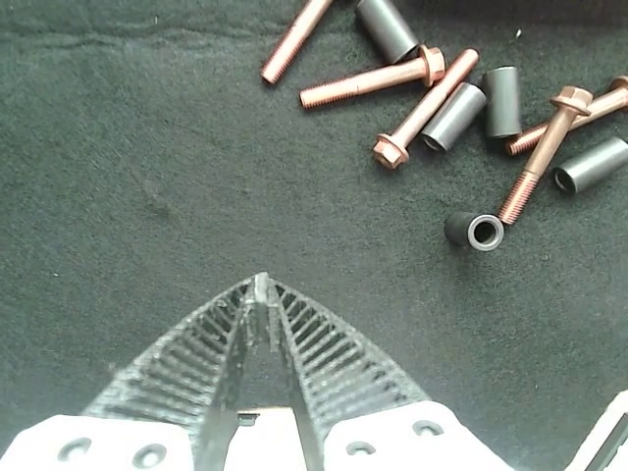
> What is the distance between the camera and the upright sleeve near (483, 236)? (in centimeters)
22.2 cm
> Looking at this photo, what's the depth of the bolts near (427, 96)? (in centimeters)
23.2 cm
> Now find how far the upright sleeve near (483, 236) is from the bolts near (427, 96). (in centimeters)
7.8 cm
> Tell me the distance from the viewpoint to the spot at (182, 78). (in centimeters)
23.5 cm
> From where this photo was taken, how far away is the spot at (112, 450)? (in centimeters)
7.0 cm
